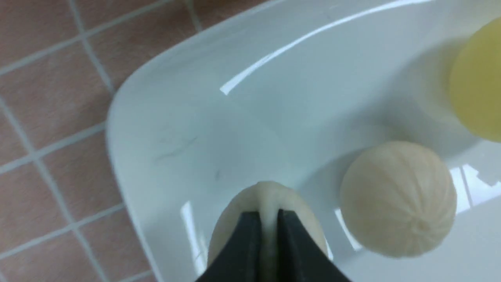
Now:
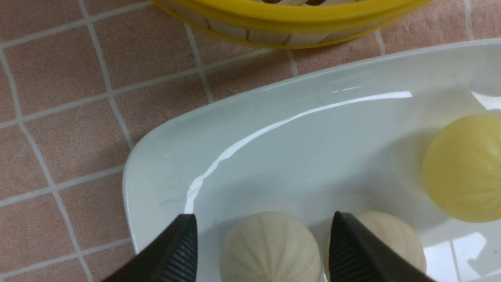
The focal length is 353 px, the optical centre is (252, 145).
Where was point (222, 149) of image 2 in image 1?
[221, 87]
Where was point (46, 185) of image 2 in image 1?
[25, 152]
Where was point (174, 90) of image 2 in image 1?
[157, 25]
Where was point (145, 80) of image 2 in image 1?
[121, 17]
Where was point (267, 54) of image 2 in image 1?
out of view
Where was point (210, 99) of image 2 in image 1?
[199, 29]
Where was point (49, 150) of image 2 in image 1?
[22, 111]
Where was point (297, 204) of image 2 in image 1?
[312, 143]
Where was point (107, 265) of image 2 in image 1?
[108, 234]
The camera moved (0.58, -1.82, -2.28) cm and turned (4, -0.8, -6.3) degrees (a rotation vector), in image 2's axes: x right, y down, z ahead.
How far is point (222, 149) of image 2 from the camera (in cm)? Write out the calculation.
Match in image 1: (221, 87)
Lens distortion: small
With the camera's turn undone = (221, 87) rotated by (-4, 0.8, 6.3) degrees = (231, 109)
Disparity in y = 109 - 149 = -40 px
Pixels from centre = 109 - 145 = -36 px
Depth = (focal length · move down - pixels from centre · move ahead) / disparity = (353 · (-1.82) - (-36) · (-2.28)) / (-40) = (-642.46 - 82.08) / (-40) = -724.54 / (-40) = 18.1 cm
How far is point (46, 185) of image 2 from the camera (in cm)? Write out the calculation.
Match in image 1: (25, 152)
Lens distortion: small
With the camera's turn undone = (25, 152) rotated by (-4, 0.8, 6.3) degrees = (31, 152)
Disparity in y = 152 - 185 = -33 px
Pixels from centre = 152 - 145 = 7 px
Depth = (focal length · move down - pixels from centre · move ahead) / disparity = (353 · (-1.82) - 7 · (-2.28)) / (-33) = (-642.46 - (-15.96)) / (-33) = -626.5 / (-33) = 19.0 cm
